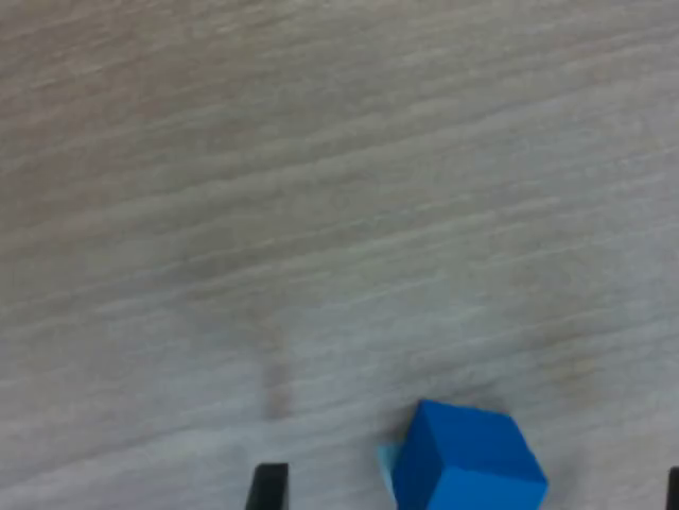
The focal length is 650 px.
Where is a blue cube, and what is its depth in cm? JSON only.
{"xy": [465, 457], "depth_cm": 14.4}
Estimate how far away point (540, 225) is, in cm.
14.7
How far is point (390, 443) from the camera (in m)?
0.167
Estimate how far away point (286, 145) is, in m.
0.135
